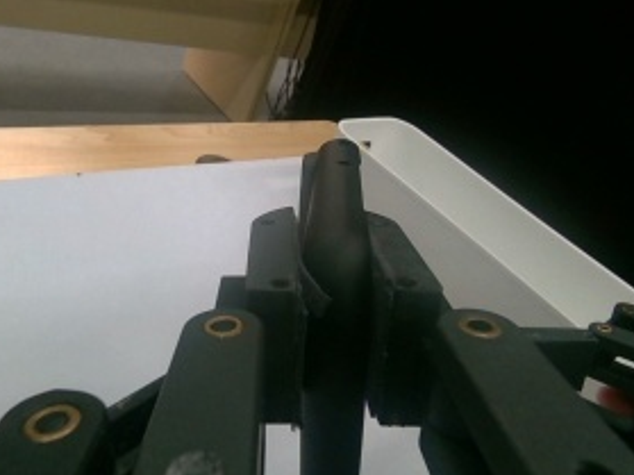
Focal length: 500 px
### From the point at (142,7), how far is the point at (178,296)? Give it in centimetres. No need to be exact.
145

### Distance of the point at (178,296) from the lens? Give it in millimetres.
313

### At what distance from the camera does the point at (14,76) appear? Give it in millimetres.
1704

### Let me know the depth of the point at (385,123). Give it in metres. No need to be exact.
0.43

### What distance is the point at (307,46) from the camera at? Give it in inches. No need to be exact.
70

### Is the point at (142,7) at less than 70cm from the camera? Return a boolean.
false

